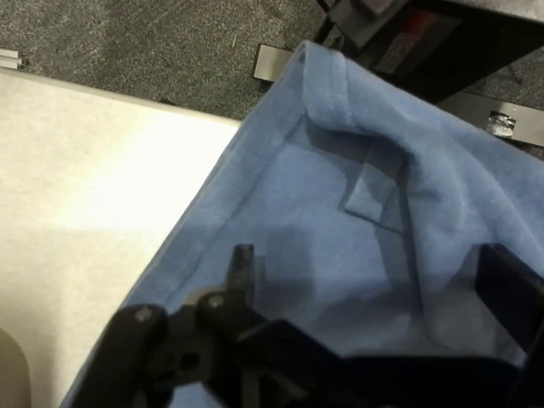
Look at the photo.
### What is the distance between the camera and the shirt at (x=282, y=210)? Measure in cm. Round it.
18 cm

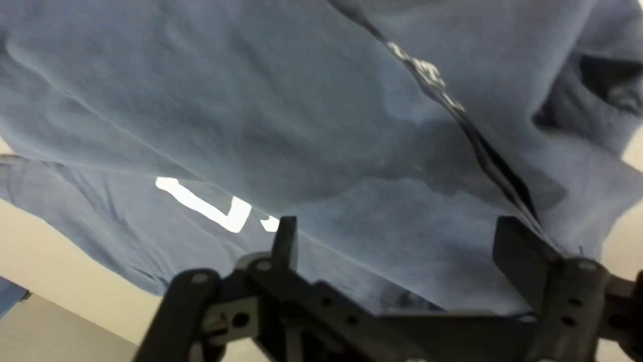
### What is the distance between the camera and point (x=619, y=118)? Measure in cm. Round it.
17 cm

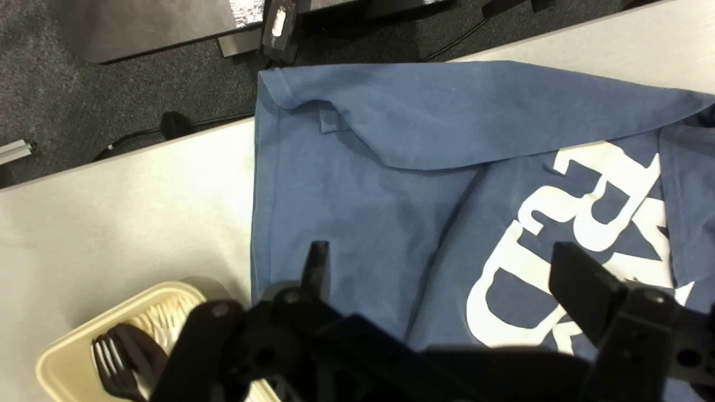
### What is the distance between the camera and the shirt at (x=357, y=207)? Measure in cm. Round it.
36 cm

